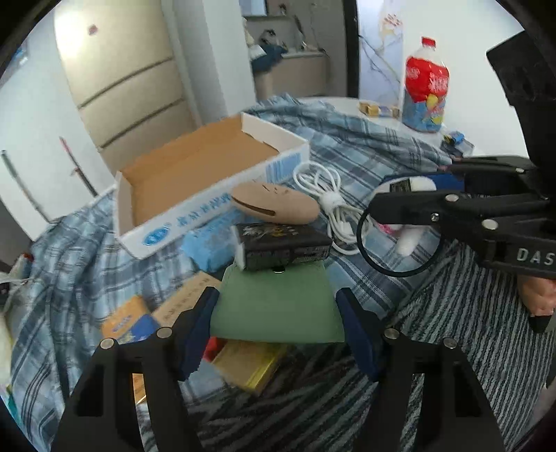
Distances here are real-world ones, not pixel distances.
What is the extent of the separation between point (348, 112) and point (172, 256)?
455 mm

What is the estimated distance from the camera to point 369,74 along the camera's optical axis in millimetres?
1372

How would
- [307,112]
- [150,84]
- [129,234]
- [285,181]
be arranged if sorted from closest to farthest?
[129,234] < [285,181] < [307,112] < [150,84]

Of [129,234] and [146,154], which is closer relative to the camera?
[129,234]

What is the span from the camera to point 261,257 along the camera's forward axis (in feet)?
0.42

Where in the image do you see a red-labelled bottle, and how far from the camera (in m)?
(426, 87), 0.255 m

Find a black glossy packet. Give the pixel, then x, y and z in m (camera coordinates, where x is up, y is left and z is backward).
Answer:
(281, 240), at (-0.004, -0.002, -0.134)

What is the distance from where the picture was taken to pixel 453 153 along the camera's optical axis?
0.26 m

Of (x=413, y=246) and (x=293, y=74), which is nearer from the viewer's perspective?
(x=413, y=246)

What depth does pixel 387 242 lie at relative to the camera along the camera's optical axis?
18.2 centimetres

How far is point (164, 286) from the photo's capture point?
179 millimetres

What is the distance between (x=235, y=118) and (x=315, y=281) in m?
0.33

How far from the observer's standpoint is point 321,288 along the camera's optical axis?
5.00 inches

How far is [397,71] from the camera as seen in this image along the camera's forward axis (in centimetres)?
116.2

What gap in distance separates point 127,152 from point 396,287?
3.756 feet

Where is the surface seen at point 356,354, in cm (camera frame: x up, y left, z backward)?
(-5.2, -3.4, -7.9)

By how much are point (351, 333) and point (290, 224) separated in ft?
0.29

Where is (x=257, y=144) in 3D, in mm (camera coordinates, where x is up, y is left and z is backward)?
(146, 33, -324)

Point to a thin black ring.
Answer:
(395, 240)

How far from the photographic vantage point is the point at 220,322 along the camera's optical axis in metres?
0.10
